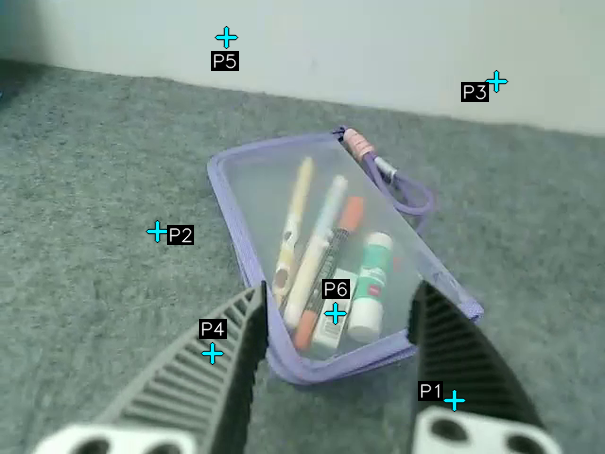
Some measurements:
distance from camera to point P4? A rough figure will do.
~10 centimetres.

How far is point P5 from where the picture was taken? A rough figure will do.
~43 centimetres.

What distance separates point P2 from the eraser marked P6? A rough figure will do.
~14 centimetres.

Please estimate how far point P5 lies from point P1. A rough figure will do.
~42 centimetres.

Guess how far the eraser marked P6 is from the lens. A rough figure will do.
~27 centimetres.

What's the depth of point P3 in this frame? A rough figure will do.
~48 centimetres.

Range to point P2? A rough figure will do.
~31 centimetres.

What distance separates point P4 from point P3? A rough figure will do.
~49 centimetres.

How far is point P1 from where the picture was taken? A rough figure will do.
~8 centimetres.

